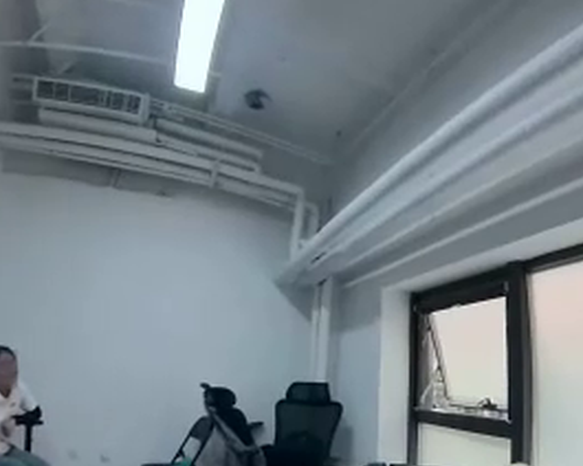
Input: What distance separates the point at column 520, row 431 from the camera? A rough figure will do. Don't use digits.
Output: four feet
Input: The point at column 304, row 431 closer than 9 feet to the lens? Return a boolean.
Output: true
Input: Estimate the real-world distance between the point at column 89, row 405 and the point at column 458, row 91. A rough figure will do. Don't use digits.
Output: eleven feet
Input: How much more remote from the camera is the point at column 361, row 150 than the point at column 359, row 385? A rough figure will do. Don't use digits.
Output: two feet
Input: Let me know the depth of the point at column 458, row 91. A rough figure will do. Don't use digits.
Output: six feet
